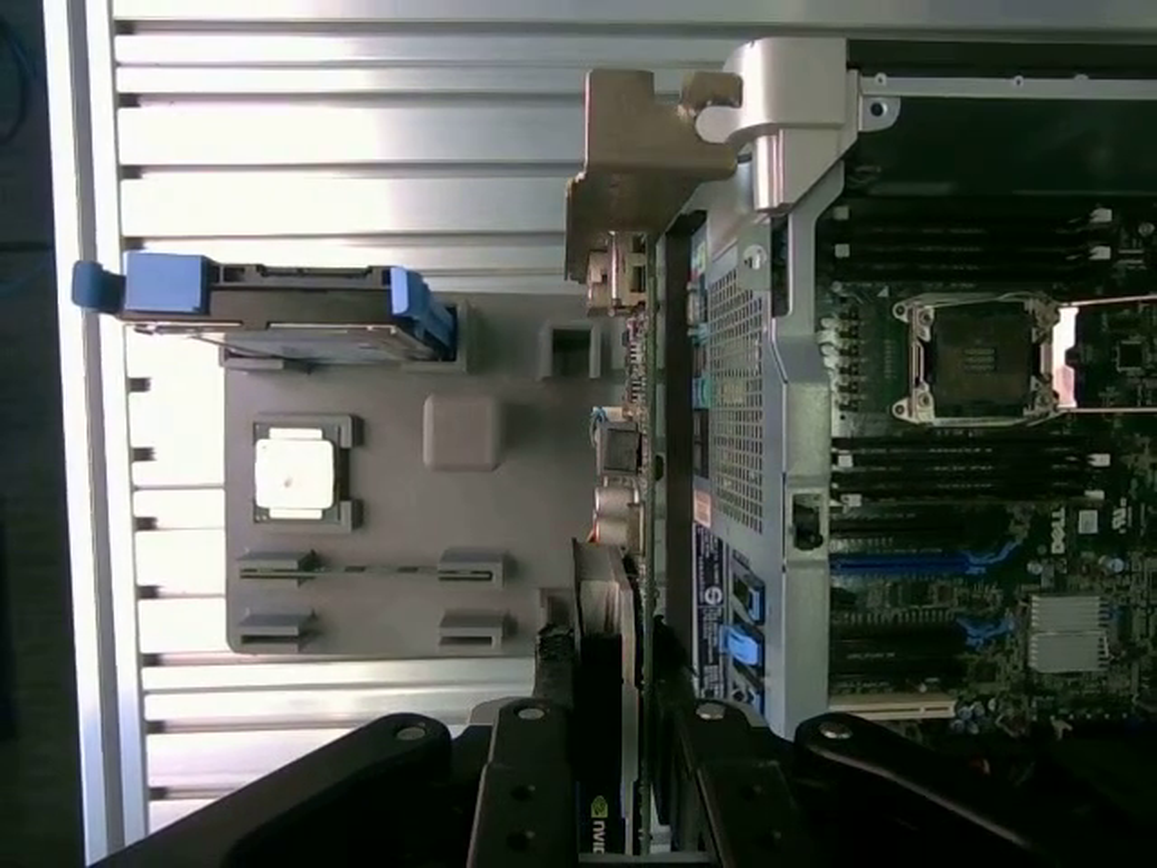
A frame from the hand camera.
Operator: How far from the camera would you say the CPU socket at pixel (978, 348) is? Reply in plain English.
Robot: I'd estimate 40cm.
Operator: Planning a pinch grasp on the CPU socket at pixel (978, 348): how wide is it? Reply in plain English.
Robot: I'd put it at 8cm.
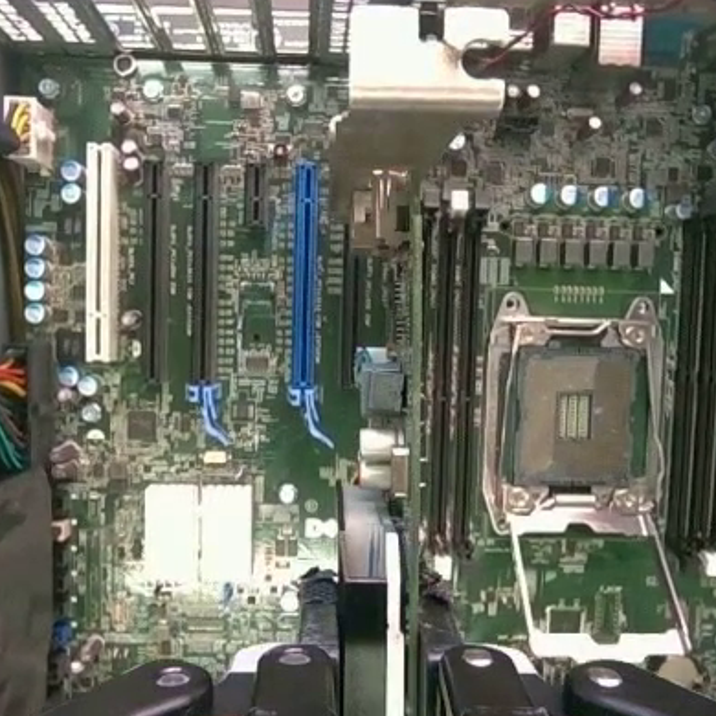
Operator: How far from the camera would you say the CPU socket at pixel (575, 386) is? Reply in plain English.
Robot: I'd estimate 31cm.
